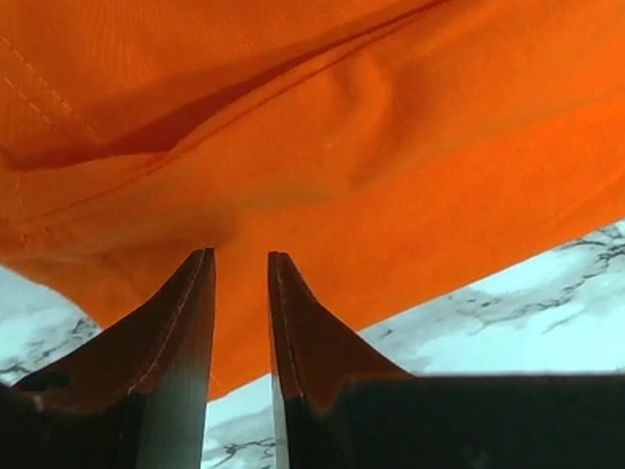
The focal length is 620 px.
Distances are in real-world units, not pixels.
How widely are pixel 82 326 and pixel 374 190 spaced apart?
0.095 m

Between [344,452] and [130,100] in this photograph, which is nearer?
[344,452]

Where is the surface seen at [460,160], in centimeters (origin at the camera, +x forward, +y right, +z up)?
(16.7, 3.9, 2.0)

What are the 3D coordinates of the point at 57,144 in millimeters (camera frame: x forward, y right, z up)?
(141, -60, 21)

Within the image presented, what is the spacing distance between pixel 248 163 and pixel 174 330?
0.060 meters

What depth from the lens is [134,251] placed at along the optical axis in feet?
0.517

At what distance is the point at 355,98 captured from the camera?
14.6 centimetres

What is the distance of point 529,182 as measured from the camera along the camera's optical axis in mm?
175

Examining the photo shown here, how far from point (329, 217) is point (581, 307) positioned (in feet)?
0.344

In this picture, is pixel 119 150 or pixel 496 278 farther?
pixel 496 278

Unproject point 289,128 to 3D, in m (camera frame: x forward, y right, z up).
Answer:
(0.145, -0.006, 0.025)

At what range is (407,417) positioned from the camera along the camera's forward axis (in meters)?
0.033

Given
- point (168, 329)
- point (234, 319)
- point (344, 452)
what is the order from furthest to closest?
point (234, 319), point (168, 329), point (344, 452)

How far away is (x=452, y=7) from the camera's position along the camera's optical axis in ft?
0.465

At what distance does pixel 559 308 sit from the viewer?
0.218 metres

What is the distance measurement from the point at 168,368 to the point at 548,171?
131 mm

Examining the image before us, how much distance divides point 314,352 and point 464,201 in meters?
0.100

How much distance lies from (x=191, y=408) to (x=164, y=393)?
2.7 centimetres

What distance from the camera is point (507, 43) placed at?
0.474ft

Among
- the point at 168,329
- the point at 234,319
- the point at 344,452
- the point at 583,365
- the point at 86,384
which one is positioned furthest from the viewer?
the point at 583,365

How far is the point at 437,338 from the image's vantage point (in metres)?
0.214

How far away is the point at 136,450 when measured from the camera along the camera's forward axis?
64 mm

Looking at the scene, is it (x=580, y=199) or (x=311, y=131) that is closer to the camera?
(x=311, y=131)
